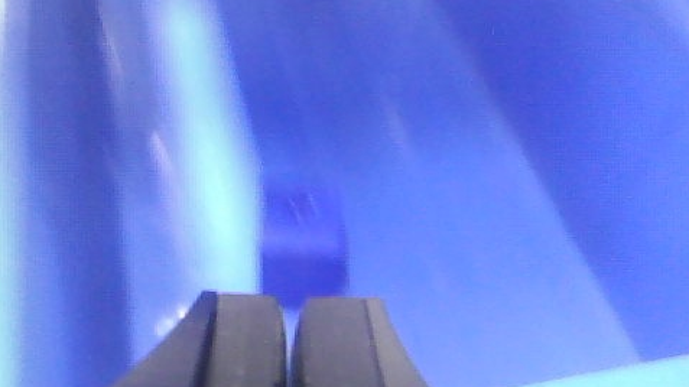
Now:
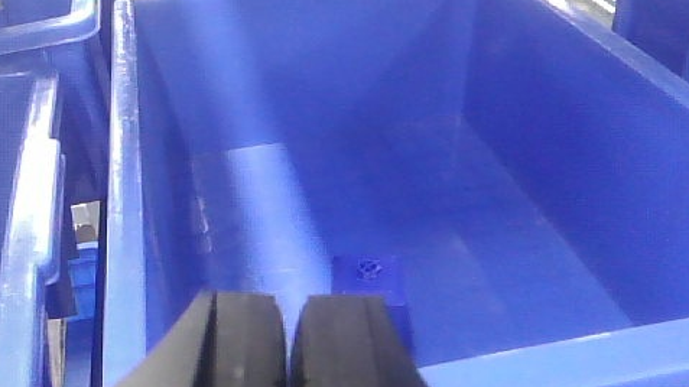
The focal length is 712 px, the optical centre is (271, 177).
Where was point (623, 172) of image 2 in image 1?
[600, 91]
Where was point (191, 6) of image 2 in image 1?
out of view
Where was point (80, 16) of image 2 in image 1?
out of view
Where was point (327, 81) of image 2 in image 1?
out of view
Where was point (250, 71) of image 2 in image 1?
out of view
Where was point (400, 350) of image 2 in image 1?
on the gripper
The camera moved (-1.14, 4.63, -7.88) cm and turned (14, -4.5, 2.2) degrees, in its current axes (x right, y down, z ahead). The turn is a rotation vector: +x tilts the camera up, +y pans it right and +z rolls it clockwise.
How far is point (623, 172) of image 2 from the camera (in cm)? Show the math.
Same point in image 1: (600, 91)
Lens distortion: small
Corrected for the turn = (600, 91) rotated by (-14, 4.5, -2.2) degrees = (670, 252)
Parallax in y = 252 - 172 = 80 px
Pixels from centre = 252 - 177 = 75 px
Depth = (focal length * move down - pixels from centre * move ahead) / parallax = (712 * 4.63 - 75 * (-7.88)) / 80 = (3296.56 - (-591)) / 80 = 3887.56 / 80 = 48.6 cm
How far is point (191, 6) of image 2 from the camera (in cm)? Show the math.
Same point in image 1: out of view, so can't triangulate
Depth ≈ 62.7 cm
